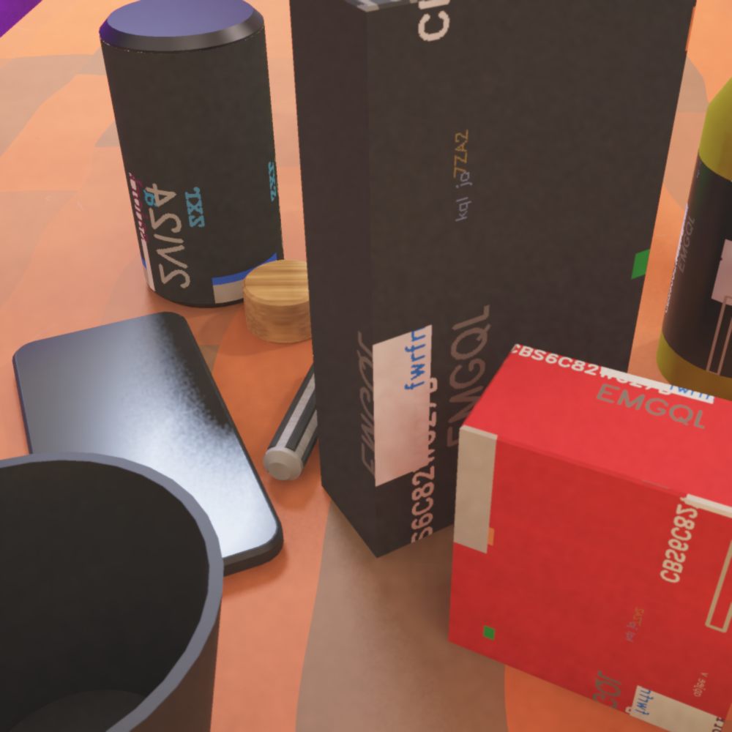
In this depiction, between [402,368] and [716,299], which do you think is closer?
[402,368]

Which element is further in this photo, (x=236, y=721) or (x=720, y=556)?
(x=236, y=721)

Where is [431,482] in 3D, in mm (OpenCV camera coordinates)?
(21, 37, 295)

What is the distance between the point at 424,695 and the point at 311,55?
175mm

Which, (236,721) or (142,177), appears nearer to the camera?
(236,721)

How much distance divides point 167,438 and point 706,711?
19.9 cm

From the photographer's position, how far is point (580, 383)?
0.238 meters

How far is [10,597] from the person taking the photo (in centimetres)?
24.0

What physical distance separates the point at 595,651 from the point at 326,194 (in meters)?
0.141

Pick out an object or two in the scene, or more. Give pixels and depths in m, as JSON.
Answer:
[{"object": "cylinder", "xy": [278, 301], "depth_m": 0.387}]

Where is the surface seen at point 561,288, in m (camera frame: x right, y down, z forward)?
(0.058, -0.023, 0.277)

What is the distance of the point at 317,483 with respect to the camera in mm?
331

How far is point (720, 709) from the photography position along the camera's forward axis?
23.7 cm

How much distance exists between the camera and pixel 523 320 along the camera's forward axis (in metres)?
0.276

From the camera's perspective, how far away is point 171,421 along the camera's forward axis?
34.7 centimetres

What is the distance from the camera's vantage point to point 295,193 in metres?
0.514

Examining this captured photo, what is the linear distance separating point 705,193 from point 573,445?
0.151 m

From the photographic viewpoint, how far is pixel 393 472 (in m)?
0.283
